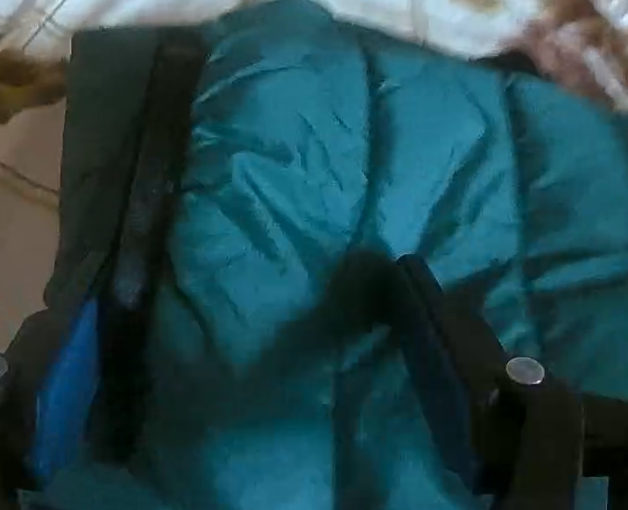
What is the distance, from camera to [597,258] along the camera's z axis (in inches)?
5.55

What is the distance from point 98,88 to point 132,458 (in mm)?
123

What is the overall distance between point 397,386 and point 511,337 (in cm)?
3.5

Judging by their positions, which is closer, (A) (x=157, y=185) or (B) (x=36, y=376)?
(B) (x=36, y=376)

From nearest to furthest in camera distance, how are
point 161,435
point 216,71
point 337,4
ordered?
point 161,435 → point 216,71 → point 337,4

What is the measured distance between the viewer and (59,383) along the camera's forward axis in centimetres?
7.7

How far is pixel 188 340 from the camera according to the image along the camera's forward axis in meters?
0.108

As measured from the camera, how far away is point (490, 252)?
138mm

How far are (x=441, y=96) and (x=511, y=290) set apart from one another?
0.057 meters

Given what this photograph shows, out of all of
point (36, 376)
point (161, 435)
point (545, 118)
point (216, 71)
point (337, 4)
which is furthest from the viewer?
point (337, 4)

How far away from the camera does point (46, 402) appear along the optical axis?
72mm

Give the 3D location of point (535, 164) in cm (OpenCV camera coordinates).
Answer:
(6.6, -2.4, 15.0)

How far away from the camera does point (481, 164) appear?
0.468 feet

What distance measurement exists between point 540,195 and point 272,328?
87mm

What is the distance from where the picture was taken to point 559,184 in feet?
0.489

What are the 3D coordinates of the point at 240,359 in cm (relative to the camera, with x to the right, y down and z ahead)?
(-1.4, 2.1, 10.8)

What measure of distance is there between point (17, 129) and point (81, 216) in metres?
0.097

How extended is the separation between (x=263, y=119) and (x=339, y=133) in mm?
19

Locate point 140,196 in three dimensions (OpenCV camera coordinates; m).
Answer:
(-0.038, -0.012, 0.115)

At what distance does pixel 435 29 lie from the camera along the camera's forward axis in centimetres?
30.4

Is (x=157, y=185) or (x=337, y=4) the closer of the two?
(x=157, y=185)

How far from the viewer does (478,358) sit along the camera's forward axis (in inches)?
3.37

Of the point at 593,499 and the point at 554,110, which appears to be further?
the point at 554,110
